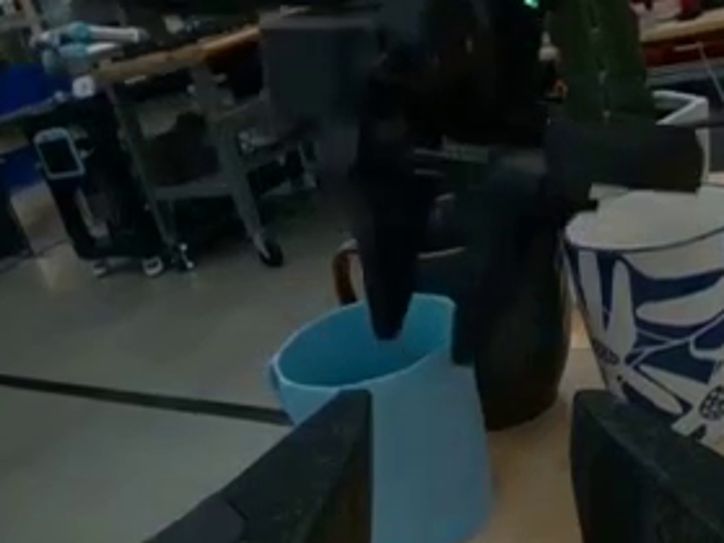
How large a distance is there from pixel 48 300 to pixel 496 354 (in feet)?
13.864

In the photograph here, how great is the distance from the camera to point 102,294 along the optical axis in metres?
4.144

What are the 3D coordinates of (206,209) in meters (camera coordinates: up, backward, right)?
(0.307, -4.235, -0.766)

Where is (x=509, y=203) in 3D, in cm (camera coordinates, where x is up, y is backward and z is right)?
(2.3, -28.6, 5.1)

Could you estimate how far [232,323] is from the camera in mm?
3244

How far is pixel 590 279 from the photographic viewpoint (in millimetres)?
382

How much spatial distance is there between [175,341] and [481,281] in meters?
3.035

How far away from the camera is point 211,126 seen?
373.5 cm

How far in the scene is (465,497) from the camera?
372 mm

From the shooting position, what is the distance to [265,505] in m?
0.073

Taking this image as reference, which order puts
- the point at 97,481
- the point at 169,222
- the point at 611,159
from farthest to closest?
the point at 169,222, the point at 97,481, the point at 611,159

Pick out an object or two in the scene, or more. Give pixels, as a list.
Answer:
- dark mug [515,320]

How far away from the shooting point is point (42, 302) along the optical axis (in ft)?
14.091

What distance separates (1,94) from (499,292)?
492.3 cm

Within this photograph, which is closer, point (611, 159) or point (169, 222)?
point (611, 159)

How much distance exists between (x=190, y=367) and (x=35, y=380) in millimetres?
741

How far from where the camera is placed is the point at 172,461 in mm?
2362
